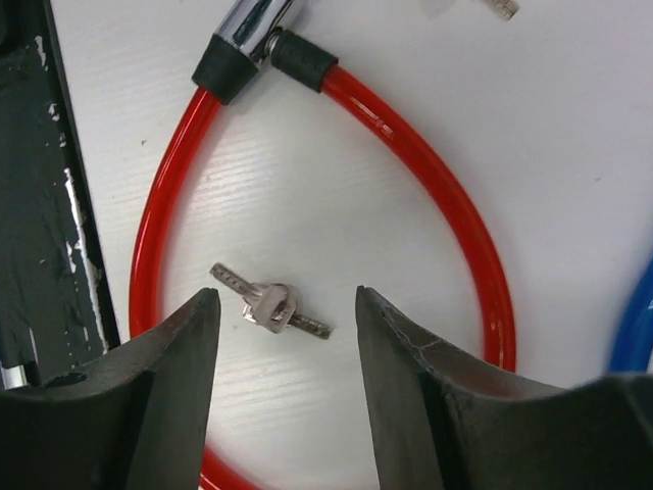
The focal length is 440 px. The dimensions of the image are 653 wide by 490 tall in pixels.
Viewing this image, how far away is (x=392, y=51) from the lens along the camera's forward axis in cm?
19.8

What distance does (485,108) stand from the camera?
195 mm

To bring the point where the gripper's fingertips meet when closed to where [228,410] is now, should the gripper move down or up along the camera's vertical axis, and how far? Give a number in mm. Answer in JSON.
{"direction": "down", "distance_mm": 61}

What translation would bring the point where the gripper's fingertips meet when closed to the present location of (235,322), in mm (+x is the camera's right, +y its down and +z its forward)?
(-30, 19, 54)

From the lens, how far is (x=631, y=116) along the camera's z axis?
19.1 centimetres

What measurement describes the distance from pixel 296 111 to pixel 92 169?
0.10m

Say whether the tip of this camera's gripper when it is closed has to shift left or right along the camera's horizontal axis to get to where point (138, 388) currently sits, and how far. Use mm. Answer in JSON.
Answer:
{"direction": "left", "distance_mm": 16}

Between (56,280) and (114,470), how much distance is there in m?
0.18

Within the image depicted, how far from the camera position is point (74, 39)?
20.9 cm

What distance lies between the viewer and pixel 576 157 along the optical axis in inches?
7.59

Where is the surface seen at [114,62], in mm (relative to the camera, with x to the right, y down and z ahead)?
(-104, -89, 208)

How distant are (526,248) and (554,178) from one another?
0.03m

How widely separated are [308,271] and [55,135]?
14.4cm

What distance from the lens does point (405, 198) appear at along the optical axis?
0.20 metres

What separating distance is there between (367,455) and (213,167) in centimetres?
14.9

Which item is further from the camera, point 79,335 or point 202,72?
point 79,335

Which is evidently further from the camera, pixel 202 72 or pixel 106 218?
pixel 106 218

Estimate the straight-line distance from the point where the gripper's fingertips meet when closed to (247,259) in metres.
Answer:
0.06

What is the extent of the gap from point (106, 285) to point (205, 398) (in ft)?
0.40

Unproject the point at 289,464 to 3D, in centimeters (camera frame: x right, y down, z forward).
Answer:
(-1.7, 10.1, 20.2)

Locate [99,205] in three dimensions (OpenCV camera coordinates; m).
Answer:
(-0.112, -0.019, 0.208)

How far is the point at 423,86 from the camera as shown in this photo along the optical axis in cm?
19.7

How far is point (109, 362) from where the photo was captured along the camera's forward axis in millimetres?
82

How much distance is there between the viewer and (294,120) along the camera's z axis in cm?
20.1
